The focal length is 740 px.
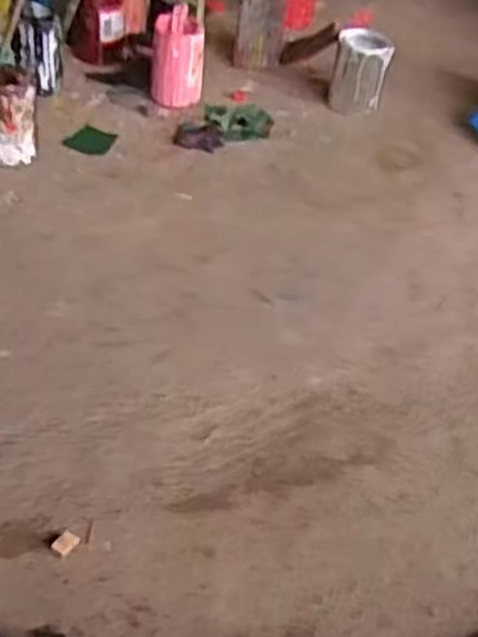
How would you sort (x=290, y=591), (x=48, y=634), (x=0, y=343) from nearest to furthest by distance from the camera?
1. (x=48, y=634)
2. (x=290, y=591)
3. (x=0, y=343)

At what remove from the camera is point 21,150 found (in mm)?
1309

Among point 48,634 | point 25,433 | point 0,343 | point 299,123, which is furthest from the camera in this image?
point 299,123

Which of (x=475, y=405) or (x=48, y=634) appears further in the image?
(x=475, y=405)

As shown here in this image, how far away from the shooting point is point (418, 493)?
0.874 metres

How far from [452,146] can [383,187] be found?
22.2 cm

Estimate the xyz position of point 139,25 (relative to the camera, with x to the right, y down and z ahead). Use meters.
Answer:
(-0.217, -0.600, 1.741)

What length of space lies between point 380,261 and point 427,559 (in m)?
0.542

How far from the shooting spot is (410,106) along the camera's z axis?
1613 mm

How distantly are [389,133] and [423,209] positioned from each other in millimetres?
260

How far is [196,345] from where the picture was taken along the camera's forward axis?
3.384ft

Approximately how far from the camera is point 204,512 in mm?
822

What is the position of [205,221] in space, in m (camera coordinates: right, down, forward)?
(-0.056, -0.146, 1.254)

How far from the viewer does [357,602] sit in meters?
0.752

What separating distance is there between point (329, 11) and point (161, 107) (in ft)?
2.176

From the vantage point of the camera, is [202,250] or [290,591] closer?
[290,591]

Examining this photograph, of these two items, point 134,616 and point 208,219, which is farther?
point 208,219

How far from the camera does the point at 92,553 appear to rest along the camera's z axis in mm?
768

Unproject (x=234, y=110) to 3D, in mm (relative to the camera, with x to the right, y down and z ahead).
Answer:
(-13, -380, 1542)

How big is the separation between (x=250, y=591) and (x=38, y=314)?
1.627 ft

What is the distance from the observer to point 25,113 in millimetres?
1282

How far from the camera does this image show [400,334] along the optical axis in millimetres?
1114

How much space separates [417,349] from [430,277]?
0.159 metres
